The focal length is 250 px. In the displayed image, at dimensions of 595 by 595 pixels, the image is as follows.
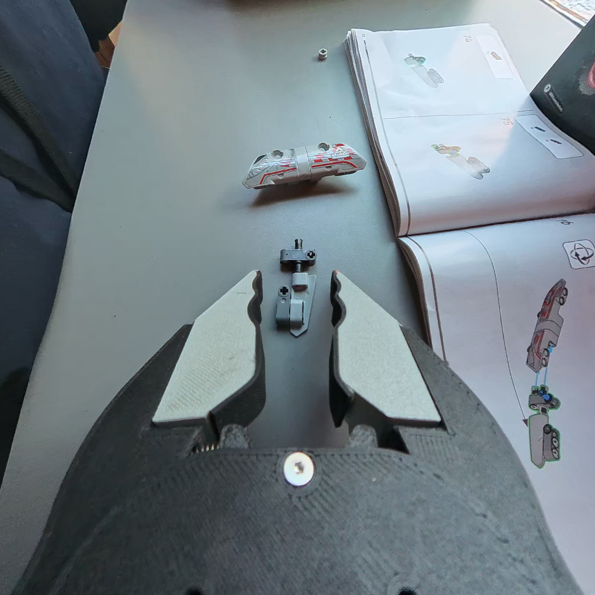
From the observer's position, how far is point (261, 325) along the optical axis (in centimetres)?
15.3

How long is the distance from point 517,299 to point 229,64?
0.936ft

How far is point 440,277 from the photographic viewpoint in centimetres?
14.0

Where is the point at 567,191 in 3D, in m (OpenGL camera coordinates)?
(0.168, 0.066, -0.155)

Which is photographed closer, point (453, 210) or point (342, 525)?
point (342, 525)

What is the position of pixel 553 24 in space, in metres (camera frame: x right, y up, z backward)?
(0.224, 0.239, -0.218)

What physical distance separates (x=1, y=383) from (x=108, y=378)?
52mm

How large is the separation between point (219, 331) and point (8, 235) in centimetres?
15.4

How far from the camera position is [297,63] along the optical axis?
0.708 feet

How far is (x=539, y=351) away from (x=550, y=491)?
69mm

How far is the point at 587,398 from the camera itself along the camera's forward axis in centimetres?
13.5

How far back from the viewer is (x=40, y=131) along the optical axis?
0.163 m

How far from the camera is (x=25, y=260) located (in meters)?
0.151

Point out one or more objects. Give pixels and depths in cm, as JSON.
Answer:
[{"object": "open instruction booklet", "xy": [467, 129], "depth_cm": 18.0}, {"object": "tiny grey bush", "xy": [322, 54], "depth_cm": 21.2}, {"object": "black connector", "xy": [297, 256], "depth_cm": 15.7}, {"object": "small grey assembly", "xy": [294, 309], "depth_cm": 14.9}]

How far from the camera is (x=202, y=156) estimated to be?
0.627ft

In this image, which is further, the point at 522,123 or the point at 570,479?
the point at 522,123

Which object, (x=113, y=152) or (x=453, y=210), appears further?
(x=113, y=152)

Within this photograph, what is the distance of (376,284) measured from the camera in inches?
6.23
